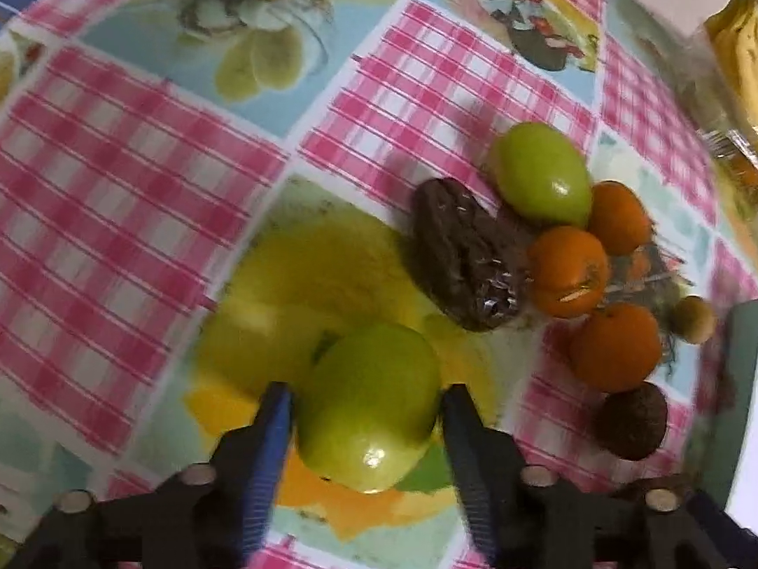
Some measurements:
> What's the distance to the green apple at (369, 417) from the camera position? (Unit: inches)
Around 4.0 in
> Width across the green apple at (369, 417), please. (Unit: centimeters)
Around 3.8 cm
